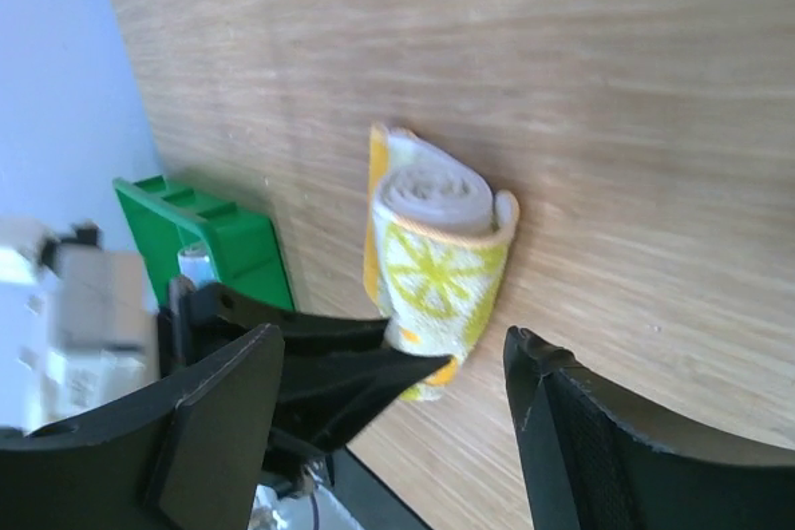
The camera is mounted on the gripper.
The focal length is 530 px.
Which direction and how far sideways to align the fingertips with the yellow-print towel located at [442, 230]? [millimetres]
right by 18 mm
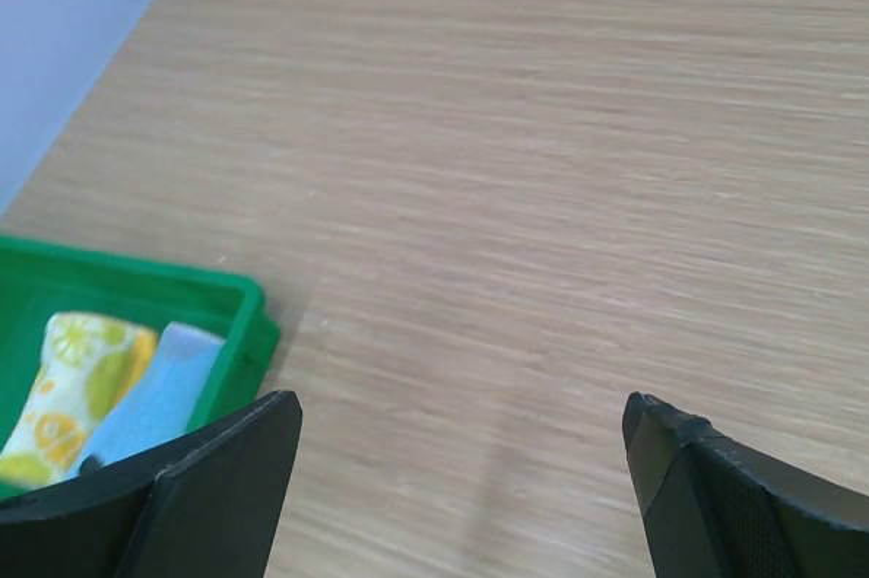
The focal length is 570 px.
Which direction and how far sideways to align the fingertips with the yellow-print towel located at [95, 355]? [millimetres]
left by 271 mm
